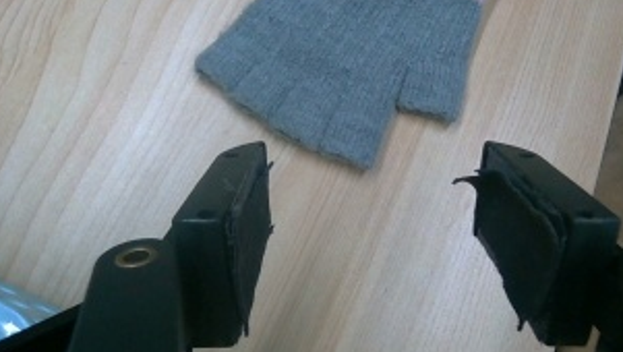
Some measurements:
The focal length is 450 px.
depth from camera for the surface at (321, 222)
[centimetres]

roughly 19.0 centimetres

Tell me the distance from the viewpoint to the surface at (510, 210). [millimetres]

roughly 90 millimetres

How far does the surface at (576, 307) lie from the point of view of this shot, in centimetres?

roughly 7.6 centimetres

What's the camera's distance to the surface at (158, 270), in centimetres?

roughly 7.4 centimetres

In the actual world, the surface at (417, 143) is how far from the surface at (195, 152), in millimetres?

roughly 98 millimetres

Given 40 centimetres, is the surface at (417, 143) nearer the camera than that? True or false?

true

